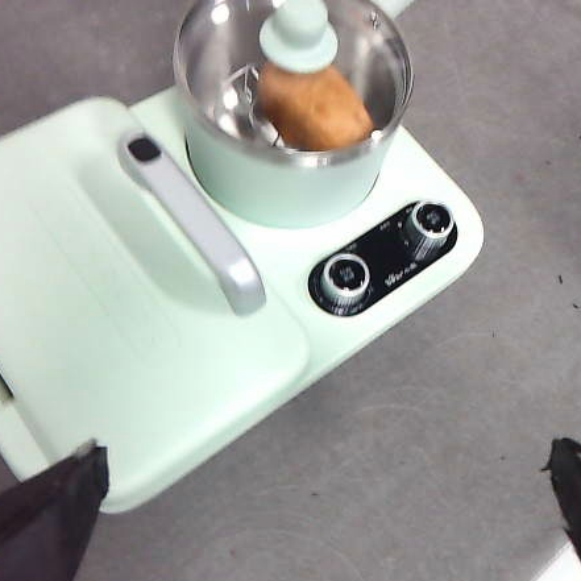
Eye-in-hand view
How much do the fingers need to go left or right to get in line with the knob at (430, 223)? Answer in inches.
2.9 inches right
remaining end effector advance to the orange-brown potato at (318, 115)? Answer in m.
0.310 meters
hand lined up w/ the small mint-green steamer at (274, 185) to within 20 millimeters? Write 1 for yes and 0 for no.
0
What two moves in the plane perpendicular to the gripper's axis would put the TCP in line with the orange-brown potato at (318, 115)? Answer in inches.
0.3 inches left, then 2.3 inches up
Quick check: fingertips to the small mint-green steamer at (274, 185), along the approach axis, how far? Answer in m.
0.292 meters
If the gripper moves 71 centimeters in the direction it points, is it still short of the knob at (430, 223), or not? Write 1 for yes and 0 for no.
0
